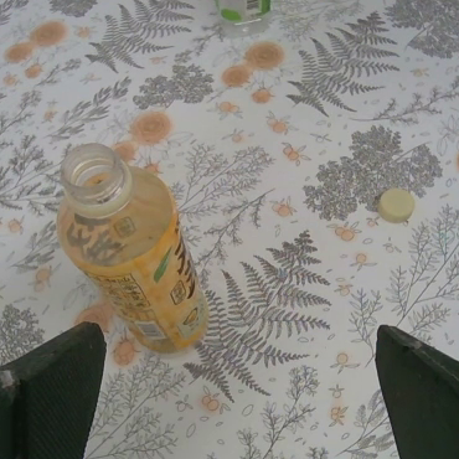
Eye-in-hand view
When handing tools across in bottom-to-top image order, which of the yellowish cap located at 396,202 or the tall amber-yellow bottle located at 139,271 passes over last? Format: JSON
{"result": "the yellowish cap"}

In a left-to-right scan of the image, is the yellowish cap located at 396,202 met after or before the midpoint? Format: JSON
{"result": "after"}

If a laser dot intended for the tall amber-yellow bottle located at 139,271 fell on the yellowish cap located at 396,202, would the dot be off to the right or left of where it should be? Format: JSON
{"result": "right"}

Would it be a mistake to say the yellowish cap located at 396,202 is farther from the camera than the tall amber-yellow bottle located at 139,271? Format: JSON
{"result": "no"}

